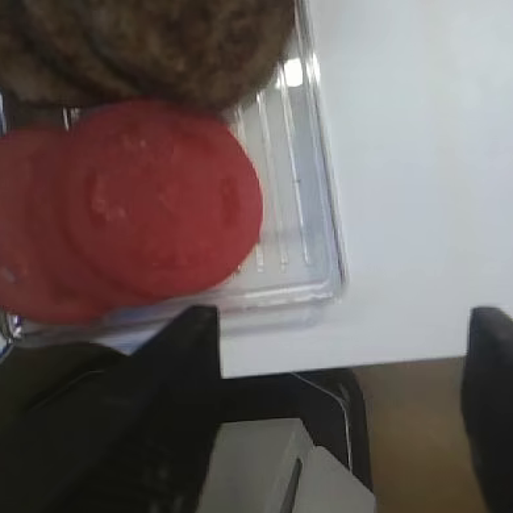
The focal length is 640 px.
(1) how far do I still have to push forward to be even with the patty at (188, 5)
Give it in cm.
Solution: 16.1 centimeters along the approach axis.
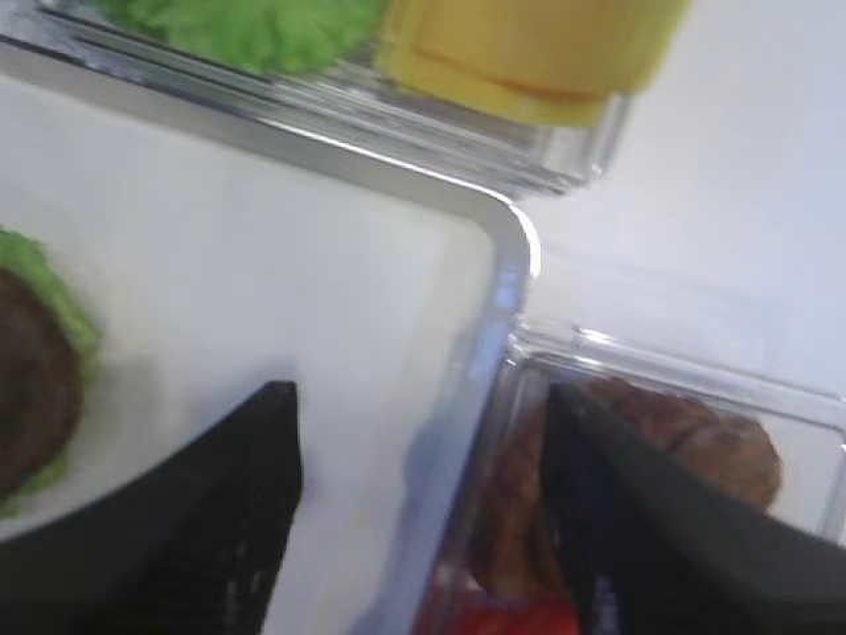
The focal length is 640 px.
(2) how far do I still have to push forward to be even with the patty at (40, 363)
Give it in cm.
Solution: 9.9 centimeters along the approach axis.
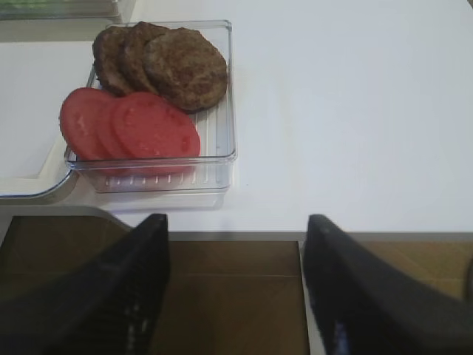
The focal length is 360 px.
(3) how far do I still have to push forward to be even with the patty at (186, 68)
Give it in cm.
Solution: 26.4 centimeters along the approach axis.
